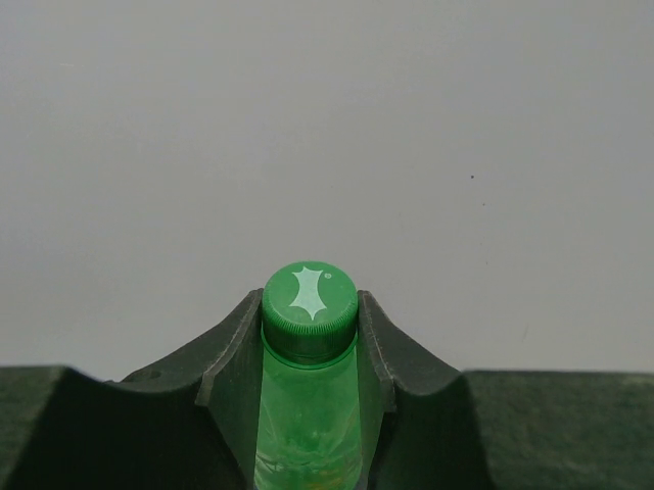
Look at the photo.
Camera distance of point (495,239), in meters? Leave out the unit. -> 0.405
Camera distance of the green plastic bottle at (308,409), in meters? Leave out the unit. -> 0.137
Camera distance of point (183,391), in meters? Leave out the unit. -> 0.060
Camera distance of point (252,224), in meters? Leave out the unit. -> 0.404
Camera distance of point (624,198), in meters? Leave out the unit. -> 0.388
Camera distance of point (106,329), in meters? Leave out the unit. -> 0.442
